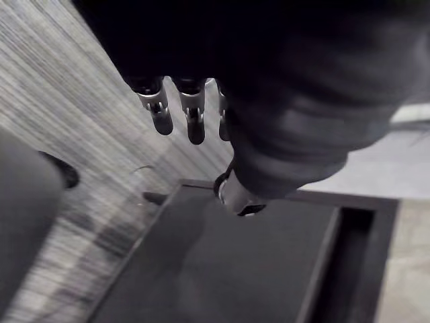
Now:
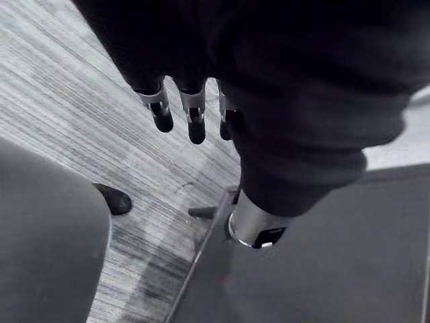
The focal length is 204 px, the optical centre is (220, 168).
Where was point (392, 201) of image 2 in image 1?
[303, 222]
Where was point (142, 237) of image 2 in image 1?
[87, 215]
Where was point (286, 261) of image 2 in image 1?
[210, 261]
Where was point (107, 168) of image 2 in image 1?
[54, 136]
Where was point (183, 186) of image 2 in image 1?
[140, 168]
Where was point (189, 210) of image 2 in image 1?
[145, 194]
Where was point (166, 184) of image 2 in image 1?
[121, 164]
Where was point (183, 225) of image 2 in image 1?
[135, 208]
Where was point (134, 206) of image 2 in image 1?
[81, 182]
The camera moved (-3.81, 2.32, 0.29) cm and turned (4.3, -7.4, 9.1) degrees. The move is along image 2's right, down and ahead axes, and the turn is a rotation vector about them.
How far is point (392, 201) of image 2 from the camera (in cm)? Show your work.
Same point in image 1: (303, 222)
Lens distortion: small
With the camera's turn undone = (303, 222) rotated by (-4.3, 7.4, -9.1) degrees = (347, 226)
Parallax in x = 347 − 392 = -45 px
Pixels from centre = 347 − 220 = 127 px
Depth = (focal length × move right − pixels from centre × move ahead) / parallax = (204 × (-3.81) − 127 × 0.29) / (-45) = (-777.24 − 36.83) / (-45) = -814.07 / (-45) = 18.1 cm
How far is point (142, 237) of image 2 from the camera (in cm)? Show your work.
Same point in image 1: (87, 215)
Lens distortion: small
With the camera's turn undone = (87, 215) rotated by (-4.3, 7.4, -9.1) degrees = (129, 245)
Parallax in x = 129 − 142 = -13 px
Pixels from centre = 129 − 220 = -91 px
Depth = (focal length × move right − pixels from centre × move ahead) / parallax = (204 × (-3.81) − (-91) × 0.29) / (-13) = (-777.24 − (-26.39)) / (-13) = -750.85 / (-13) = 57.8 cm
